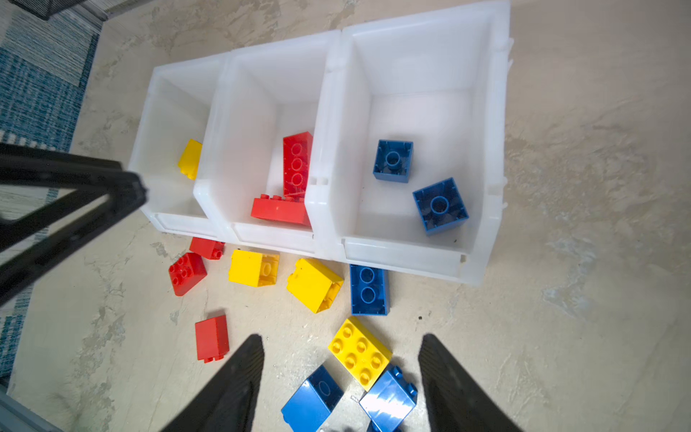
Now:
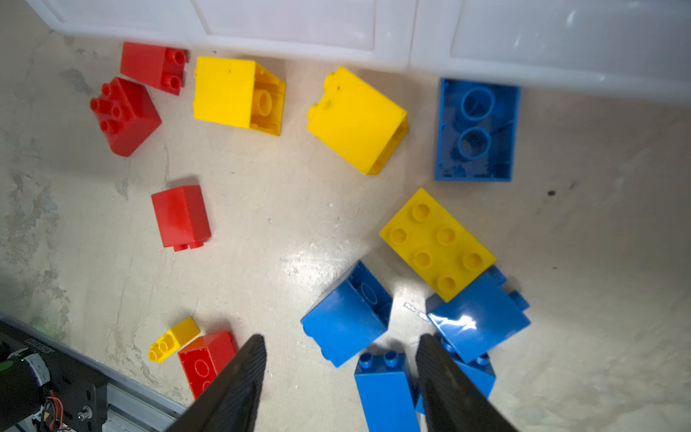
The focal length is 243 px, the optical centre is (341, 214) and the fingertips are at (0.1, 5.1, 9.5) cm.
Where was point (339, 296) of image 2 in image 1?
[303, 391]
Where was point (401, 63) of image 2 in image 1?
[328, 258]
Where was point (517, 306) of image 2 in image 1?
[407, 393]
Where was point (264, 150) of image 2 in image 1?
[266, 292]
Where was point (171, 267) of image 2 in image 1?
[198, 376]
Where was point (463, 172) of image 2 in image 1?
[364, 310]
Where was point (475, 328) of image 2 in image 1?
[386, 411]
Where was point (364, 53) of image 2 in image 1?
[311, 254]
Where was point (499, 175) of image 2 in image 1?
[380, 312]
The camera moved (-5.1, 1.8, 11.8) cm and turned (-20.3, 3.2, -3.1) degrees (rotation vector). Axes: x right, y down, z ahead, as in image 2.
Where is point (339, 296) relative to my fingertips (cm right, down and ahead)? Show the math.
In image 1: (303, 391)
Lens distortion: small
Without the rotation = (303, 391) rotated by (20.3, -3.2, 3.1) degrees = (290, 282)
Disparity in x = 290 − 339 = -49 px
Pixels from centre = 290 − 341 = -51 px
Depth = (focal length × move right − pixels from centre × move ahead) / disparity = (243 × (-5.1) − (-51) × 11.8) / (-49) = (-1239.3 − (-601.8)) / (-49) = -637.5 / (-49) = 13.0 cm
Right of the camera ≈ -0.1 cm
Down from the camera ≈ 4.1 cm
Offset = (right, down, depth) − fingertips = (-0.1, 4.1, 13.0) − (0.1, 5.1, 9.5) = (-0.2, -1.0, 3.5) cm
Would the fingertips close on that exact spot? no
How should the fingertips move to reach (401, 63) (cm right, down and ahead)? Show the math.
In image 1: (328, 258)
Lens distortion: small, but non-square pixels can throw off triangulation
Estimated depth ≈ 10.4 cm
Right of the camera ≈ 2.6 cm
Down from the camera ≈ -6.0 cm
Offset = (right, down, depth) − fingertips = (2.6, -6.0, 10.4) − (0.1, 5.1, 9.5) = (2.5, -11.1, 0.9) cm
Would the fingertips close on that exact spot? no
